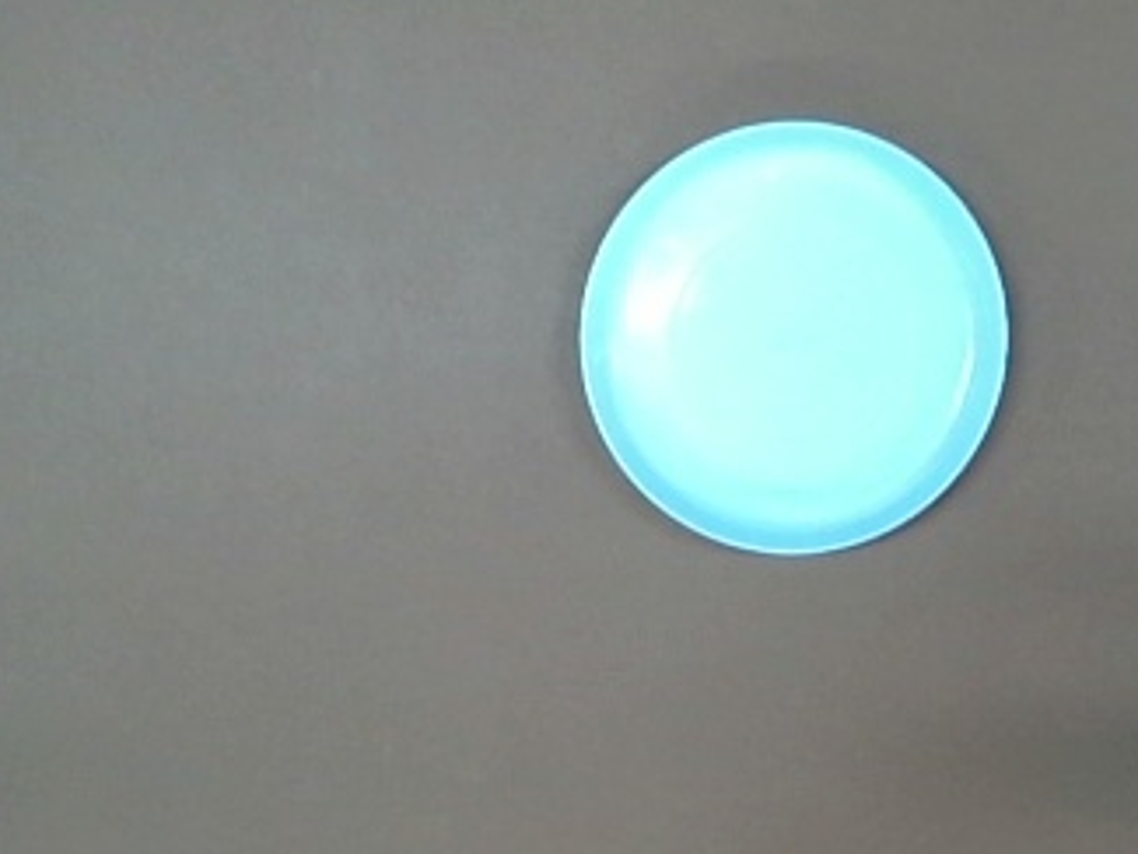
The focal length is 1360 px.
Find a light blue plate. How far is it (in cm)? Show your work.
Location: (796, 327)
Endpoints: (794, 124), (794, 554)
Size in pixels = 554 - 124 = 430 px
Physical size ≈ 18.6 cm
Distance from the camera = focal length × physical size / size in pixels = 1360 × 18.6 / 430 = 58.8 cm
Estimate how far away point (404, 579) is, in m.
0.63
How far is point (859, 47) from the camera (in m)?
0.59
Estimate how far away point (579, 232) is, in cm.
60.5
